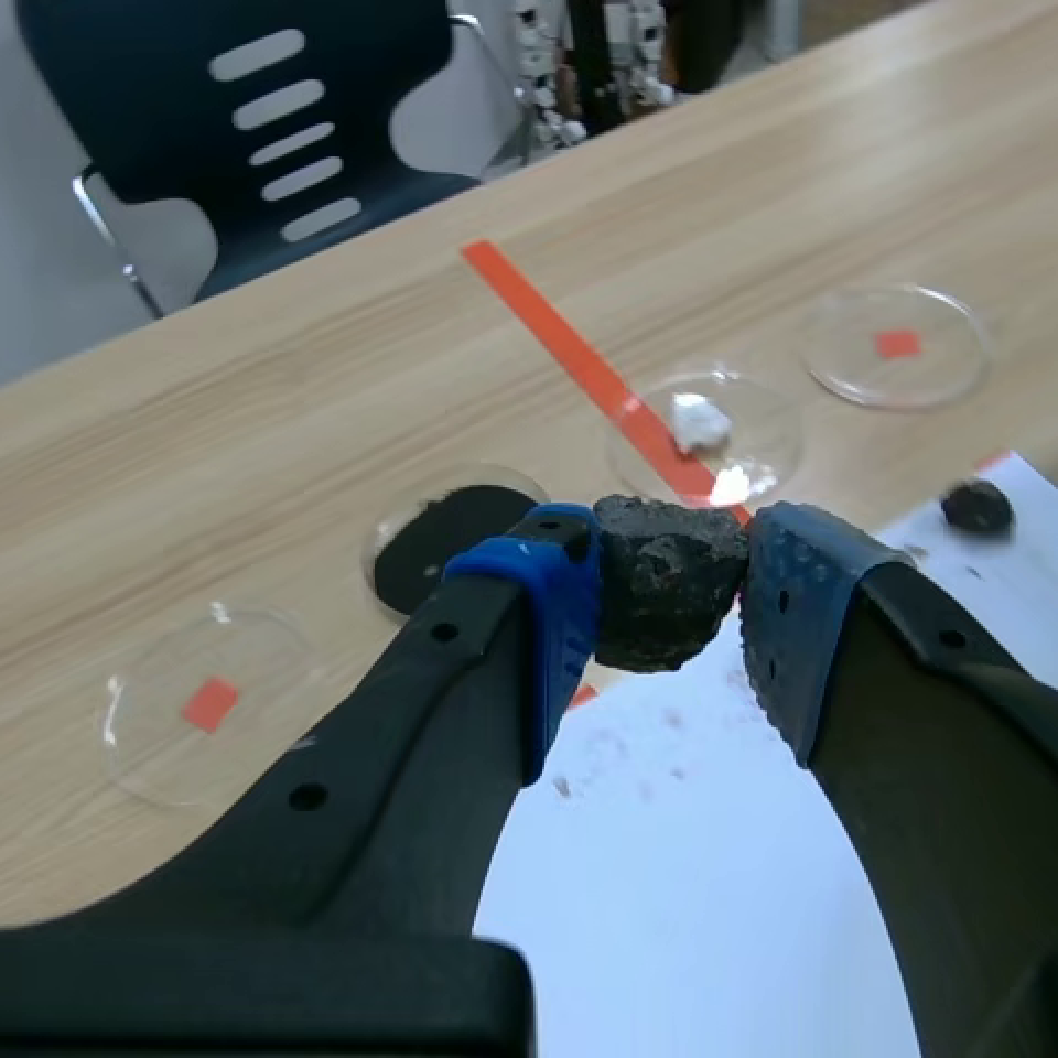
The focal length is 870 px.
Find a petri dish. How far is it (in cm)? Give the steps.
Location: (902, 347)
Edge pixels: (803, 347), (990, 347)
Apparent size = 990 − 803 = 187 px
Actual size ≈ 9.3 cm
Distance = focal length × actual size ÷ apparent size = 870 × 9.3 ÷ 187 = 43.3 cm
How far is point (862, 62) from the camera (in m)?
0.630
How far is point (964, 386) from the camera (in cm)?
41.9
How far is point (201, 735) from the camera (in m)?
0.353
